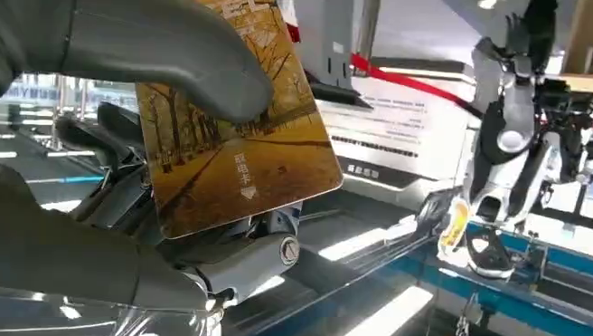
How far apart are the spot at pixel 479,168 and the spot at pixel 507,117 in real space, point to point? Answer: 0.8 feet
depth from camera for the spot at pixel 507,117 Answer: 5.2 feet
Tell me the distance from the camera to the spot at pixel 479,168. Answer: 5.6 feet
quick q: the spot at pixel 531,82 under 3 feet from the cam? Answer: no
What's the depth to the spot at pixel 550,97? Answer: 5.4 feet
Please tell me the depth of the spot at pixel 498,265 as seen from the camera. Answer: 6.2 feet
Is the spot at pixel 511,215 less than 3 feet from the camera? Answer: no
